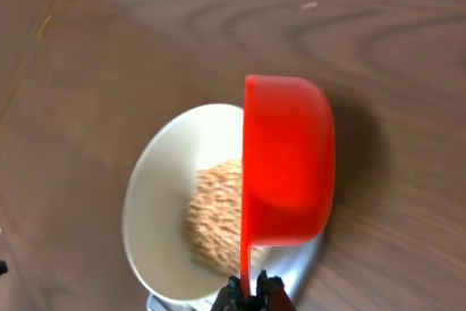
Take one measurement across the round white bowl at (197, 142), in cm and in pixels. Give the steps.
Actual size ≈ 16.5 cm
Edge pixels: (168, 300), (190, 111)
Apparent size = sqrt((190 - 168)^2 + (300 - 111)^2) = 190 px
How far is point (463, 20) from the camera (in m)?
0.320
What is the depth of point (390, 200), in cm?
31.5
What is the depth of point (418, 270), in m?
0.288
